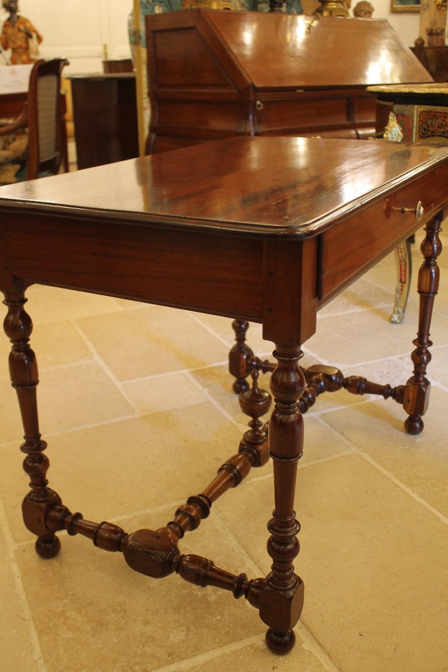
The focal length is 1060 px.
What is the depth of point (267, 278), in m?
1.700
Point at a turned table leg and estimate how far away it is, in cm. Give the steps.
Location: (284, 514)
Edges: (279, 651), (289, 347)
Apparent size = sqrt((289 - 279)^2 + (651 - 347)^2) = 304 px
Actual size ≈ 53.0 cm
Depth = focal length * actual size / apparent size = 1060 * 53.0 / 304 = 184.8 cm
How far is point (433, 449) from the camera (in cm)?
240.8
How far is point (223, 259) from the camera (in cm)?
172.5
